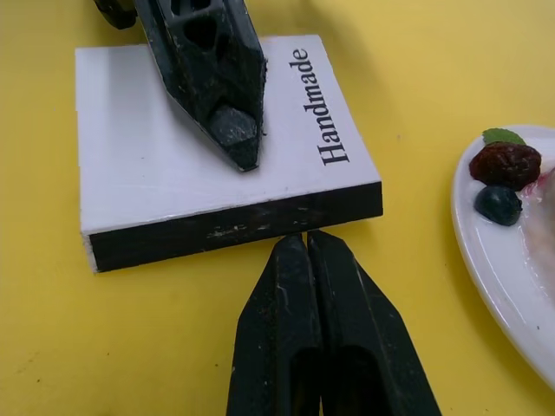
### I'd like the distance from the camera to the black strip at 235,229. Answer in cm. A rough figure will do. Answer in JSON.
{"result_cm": 9}

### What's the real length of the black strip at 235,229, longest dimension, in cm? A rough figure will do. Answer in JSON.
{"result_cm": 8}

